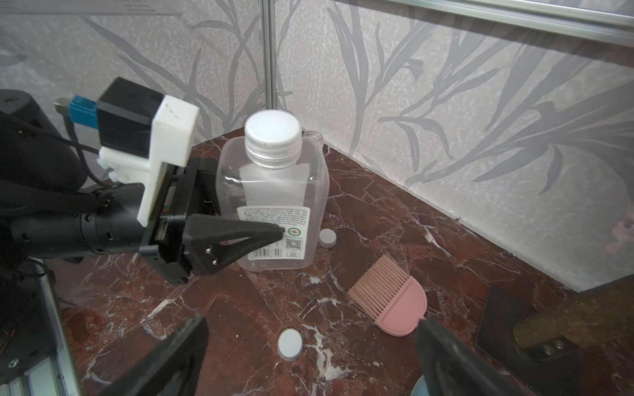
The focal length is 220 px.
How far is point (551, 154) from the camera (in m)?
0.430
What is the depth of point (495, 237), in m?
0.562
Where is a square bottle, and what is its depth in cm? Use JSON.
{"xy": [274, 192], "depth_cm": 16.7}
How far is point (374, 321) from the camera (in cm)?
38.7
